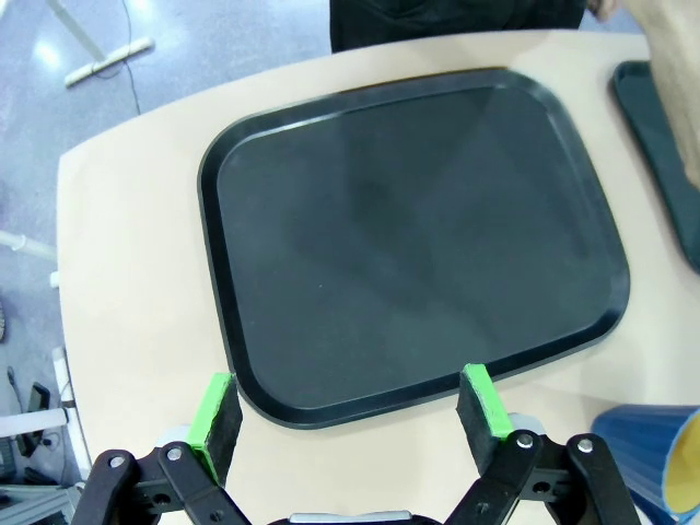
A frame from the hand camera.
Q1. How much more distant than the mug at (656, 461) is pixel (168, 144)?
A1. about 0.172 m

Q2. Where along the depth axis is pixel (112, 71), counting from the camera?
A2. about 1.460 m

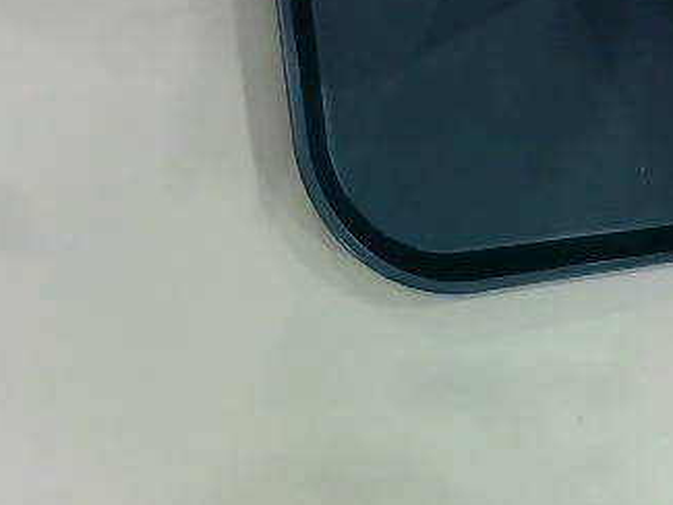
Q3. Where along the depth axis is pixel (177, 44), counting from the camera?
A3. about 0.259 m

